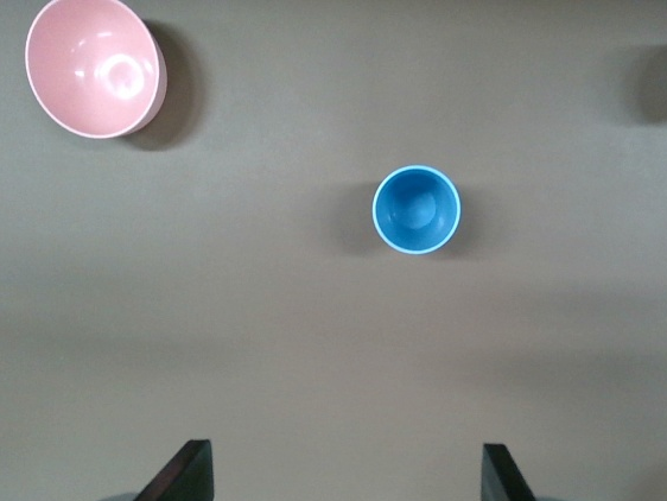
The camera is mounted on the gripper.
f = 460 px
What lateral offset do the fingertips have to make up to be aligned with the sky-blue cup at 417,201 in m? Reply in plain English.
The side-to-side move that centers the gripper on the sky-blue cup at 417,201 is 0.054 meters to the right.

How far forward along the approach axis does the sky-blue cup at 417,201 sit relative to the gripper's fingertips in m? Reply in plain English.
Along the gripper's pointing direction, the sky-blue cup at 417,201 lies ahead of the fingertips by 0.363 meters.

For the hand to aim right at the sky-blue cup at 417,201, up or down according to its camera? Reply in plain English.
In the wrist camera image, pointing straight at the sky-blue cup at 417,201 requires the gripper to move up.

